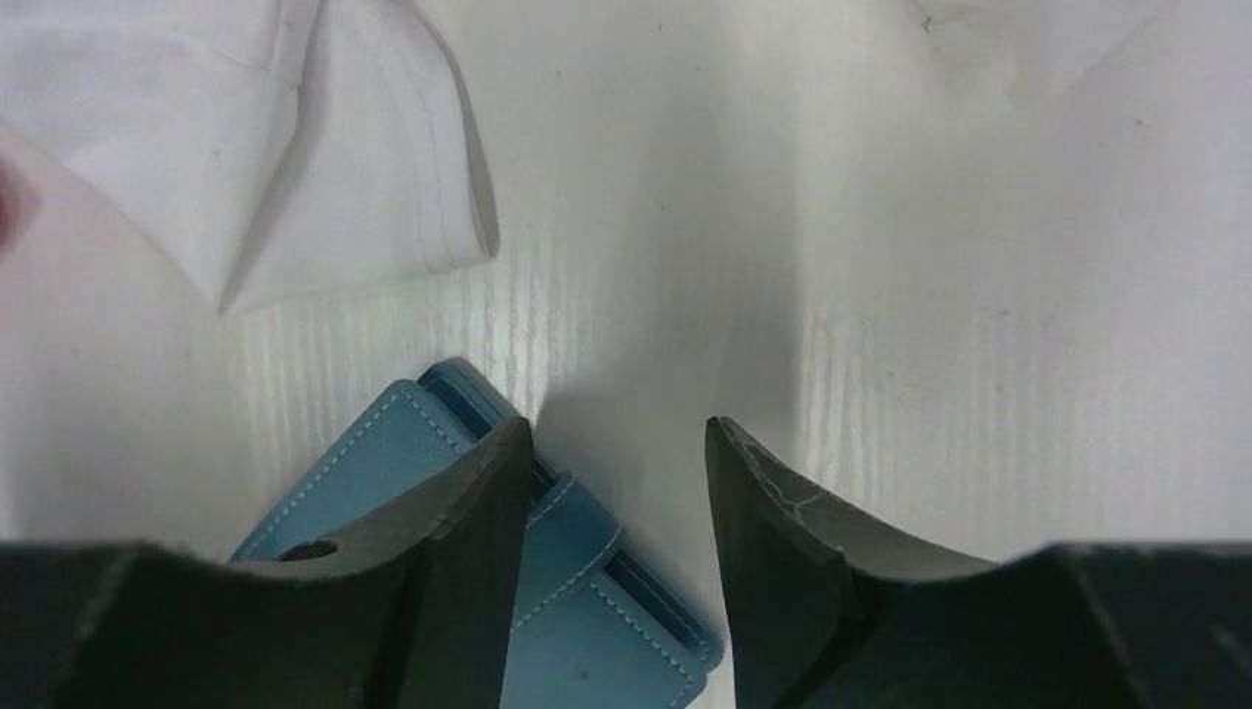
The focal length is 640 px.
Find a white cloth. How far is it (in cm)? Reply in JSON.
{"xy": [149, 84], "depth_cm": 13.8}
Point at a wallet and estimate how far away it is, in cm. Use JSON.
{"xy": [610, 646], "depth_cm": 15.0}
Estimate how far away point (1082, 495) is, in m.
0.148
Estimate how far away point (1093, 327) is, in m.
0.143
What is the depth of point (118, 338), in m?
0.174
